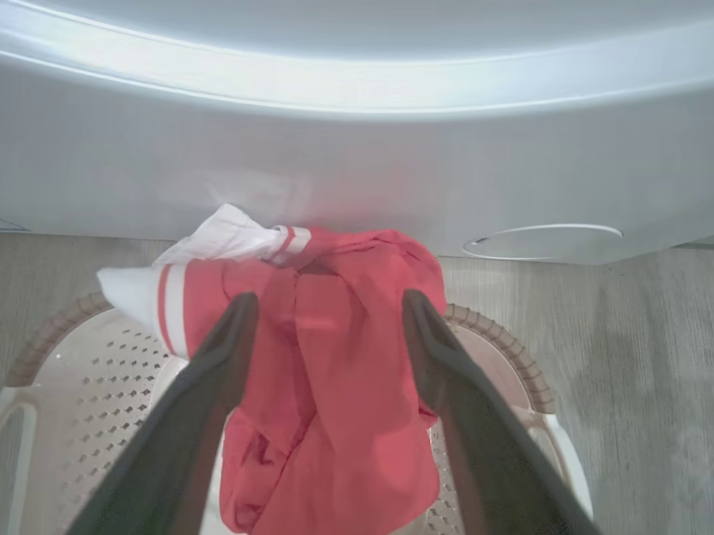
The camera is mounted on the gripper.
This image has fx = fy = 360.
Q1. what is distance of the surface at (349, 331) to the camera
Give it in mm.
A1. Maybe 156 millimetres.

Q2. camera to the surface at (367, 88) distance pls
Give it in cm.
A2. The surface at (367, 88) sits about 13.5 centimetres away.

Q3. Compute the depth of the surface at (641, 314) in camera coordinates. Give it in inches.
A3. That's 16.1 inches.

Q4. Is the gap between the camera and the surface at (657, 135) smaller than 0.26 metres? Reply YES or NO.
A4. YES.

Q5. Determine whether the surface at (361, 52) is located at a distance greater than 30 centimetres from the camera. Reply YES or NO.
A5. NO.

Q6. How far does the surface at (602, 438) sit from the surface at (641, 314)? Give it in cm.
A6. My estimate is 14.6 centimetres.

